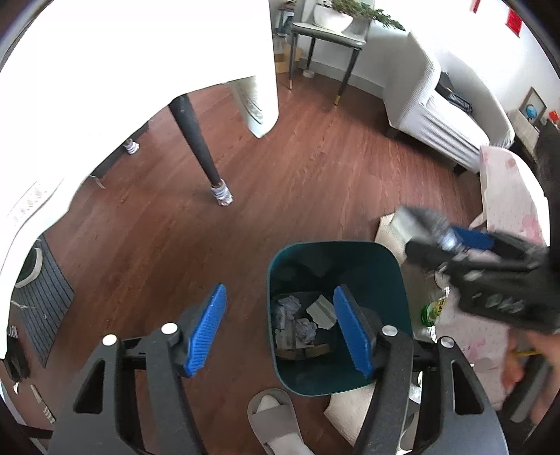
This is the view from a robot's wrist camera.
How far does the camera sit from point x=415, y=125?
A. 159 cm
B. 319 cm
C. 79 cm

C

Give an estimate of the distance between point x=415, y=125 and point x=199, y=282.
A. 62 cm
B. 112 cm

B

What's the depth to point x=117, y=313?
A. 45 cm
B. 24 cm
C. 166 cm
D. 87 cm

A

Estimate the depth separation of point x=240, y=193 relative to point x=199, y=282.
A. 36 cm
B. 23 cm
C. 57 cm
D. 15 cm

D

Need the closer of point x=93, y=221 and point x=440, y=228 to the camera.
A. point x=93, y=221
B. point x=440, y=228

B

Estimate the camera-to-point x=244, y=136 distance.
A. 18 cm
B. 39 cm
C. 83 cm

C

